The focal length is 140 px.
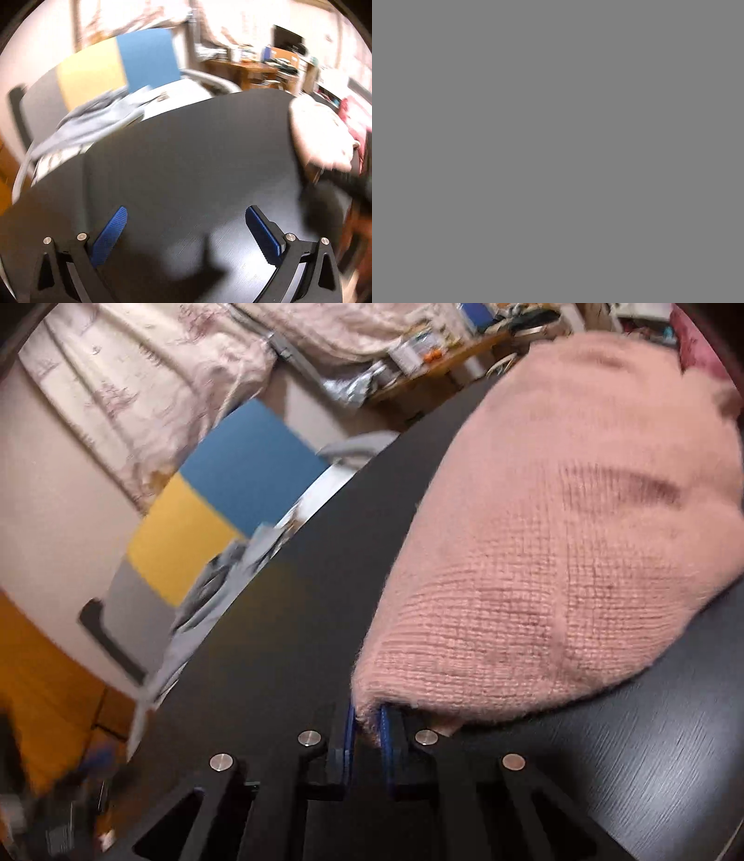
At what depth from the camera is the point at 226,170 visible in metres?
0.236

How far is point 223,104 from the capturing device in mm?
399

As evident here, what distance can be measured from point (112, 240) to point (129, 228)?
0.375ft

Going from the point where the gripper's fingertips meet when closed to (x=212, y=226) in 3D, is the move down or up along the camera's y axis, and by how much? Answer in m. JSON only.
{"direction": "down", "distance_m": 0.052}

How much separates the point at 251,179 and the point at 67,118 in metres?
0.860

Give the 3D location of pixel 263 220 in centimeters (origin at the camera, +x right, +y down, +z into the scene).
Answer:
(5.5, 4.1, 8.5)

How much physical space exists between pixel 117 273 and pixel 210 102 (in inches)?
18.48

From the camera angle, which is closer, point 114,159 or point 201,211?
point 201,211

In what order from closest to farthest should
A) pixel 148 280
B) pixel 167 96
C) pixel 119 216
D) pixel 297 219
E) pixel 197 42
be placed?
pixel 119 216 → pixel 148 280 → pixel 297 219 → pixel 167 96 → pixel 197 42

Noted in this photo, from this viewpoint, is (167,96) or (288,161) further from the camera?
(167,96)

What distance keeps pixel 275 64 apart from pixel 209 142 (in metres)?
1.465

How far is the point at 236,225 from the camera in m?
0.173

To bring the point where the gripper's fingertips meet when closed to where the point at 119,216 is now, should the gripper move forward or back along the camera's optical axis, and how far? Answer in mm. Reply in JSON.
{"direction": "back", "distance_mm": 33}

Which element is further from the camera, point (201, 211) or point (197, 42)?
point (197, 42)

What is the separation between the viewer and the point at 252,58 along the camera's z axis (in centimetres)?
92.2

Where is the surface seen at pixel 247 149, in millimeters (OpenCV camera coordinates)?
(123, -26, 265)

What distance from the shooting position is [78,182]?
0.248 metres

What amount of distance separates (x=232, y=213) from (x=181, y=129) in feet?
0.724

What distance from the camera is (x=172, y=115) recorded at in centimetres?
37.7

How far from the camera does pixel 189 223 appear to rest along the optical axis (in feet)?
0.599

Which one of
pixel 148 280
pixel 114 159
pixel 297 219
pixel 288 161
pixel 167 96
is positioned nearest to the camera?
pixel 148 280

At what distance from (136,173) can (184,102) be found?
0.498 metres

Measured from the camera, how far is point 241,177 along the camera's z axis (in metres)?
0.224

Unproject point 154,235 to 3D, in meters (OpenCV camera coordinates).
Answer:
(-0.043, 0.099, 0.174)

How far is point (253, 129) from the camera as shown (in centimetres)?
30.6

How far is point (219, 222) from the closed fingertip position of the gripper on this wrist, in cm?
8.2

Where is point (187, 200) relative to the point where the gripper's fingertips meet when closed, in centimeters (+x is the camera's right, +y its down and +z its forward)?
(0.3, 2.2, 7.7)
